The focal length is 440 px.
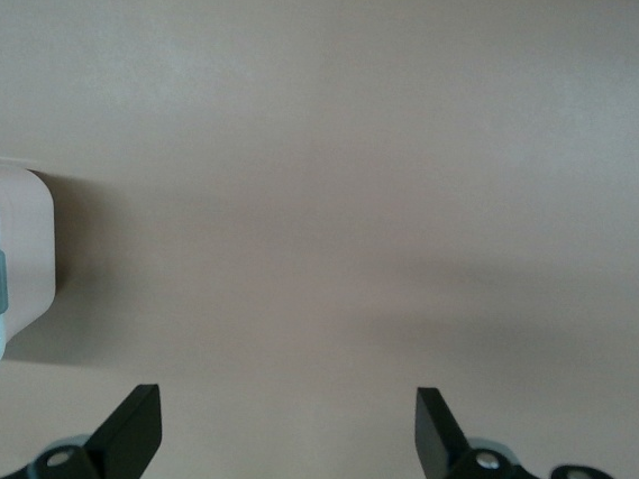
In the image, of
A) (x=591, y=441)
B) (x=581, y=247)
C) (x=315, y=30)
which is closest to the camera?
(x=315, y=30)

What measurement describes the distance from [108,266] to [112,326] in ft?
0.277

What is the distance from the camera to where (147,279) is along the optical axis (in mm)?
566

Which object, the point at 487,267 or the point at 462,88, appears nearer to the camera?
the point at 462,88

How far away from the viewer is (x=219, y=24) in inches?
19.68

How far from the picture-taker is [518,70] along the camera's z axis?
0.504 m

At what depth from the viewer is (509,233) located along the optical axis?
544 mm

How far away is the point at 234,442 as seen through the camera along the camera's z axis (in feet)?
2.013

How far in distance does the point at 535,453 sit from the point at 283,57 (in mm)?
631

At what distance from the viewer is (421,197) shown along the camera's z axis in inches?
21.16

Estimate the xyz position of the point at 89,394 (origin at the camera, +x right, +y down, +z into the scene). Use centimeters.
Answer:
(-32.1, 21.6, 60.2)

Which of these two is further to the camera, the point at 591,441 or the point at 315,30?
the point at 591,441

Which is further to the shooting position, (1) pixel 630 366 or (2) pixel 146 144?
(1) pixel 630 366

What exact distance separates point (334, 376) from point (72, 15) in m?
0.548

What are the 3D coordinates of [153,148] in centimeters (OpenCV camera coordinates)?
(-20.3, -11.1, 53.1)

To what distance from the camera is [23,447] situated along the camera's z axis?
621 mm

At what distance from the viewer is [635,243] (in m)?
0.544

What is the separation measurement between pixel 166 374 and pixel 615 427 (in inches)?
24.73

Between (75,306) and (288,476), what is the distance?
0.379 meters

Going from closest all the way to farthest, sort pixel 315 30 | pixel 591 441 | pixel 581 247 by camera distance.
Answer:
pixel 315 30, pixel 581 247, pixel 591 441

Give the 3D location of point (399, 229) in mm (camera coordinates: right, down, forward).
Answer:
(100, -13, 546)

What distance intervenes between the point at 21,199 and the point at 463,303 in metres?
0.533

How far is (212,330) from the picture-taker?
0.579 m
